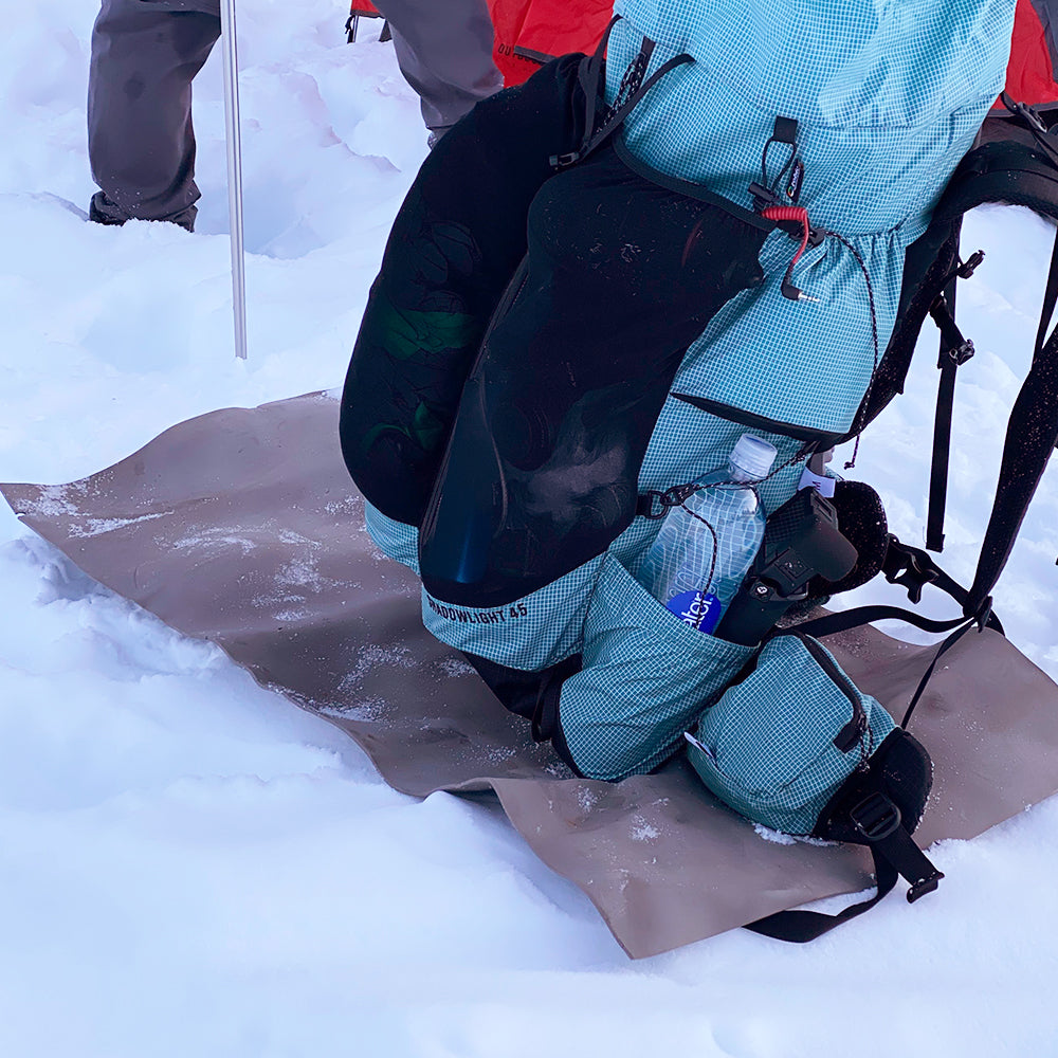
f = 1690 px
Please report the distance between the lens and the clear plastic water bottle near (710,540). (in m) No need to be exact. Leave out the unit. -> 1.11
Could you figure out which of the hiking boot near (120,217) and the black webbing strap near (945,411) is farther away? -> hiking boot
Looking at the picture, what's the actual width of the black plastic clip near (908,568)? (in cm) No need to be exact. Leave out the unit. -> 3
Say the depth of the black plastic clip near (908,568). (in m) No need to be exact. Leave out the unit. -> 1.24
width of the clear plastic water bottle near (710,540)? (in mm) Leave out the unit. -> 63
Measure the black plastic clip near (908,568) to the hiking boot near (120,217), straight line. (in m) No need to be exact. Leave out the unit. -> 1.16
